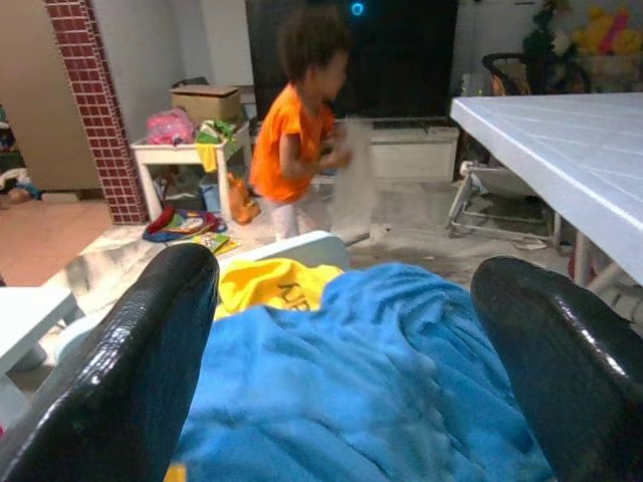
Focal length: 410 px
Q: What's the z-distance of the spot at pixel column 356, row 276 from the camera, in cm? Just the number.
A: 45.9
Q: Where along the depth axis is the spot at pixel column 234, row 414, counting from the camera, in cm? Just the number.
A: 28.4
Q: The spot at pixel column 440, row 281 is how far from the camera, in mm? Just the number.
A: 414
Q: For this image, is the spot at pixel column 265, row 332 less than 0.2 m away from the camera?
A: No
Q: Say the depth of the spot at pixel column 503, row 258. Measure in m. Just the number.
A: 0.096
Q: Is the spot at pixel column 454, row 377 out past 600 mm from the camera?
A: No
